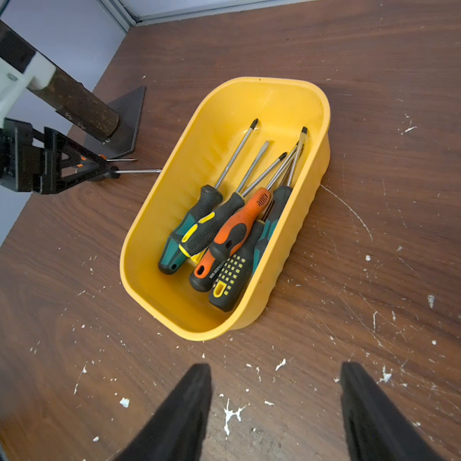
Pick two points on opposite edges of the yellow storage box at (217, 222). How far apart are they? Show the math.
Real size ~ 25.2 cm
Opposite edges: (170, 328), (282, 79)
Size in pixels = sqrt((282 - 170)**2 + (328 - 79)**2) = 273 px
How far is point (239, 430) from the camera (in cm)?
23.6
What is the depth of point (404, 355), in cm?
20.8
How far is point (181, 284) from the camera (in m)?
0.301
